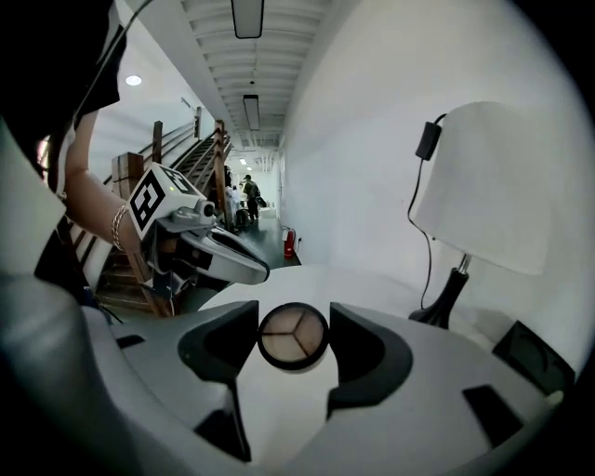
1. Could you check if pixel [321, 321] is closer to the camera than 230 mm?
Yes
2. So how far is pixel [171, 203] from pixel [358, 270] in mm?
681 mm
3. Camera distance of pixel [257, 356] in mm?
181 mm
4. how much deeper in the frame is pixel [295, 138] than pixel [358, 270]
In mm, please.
1168 mm
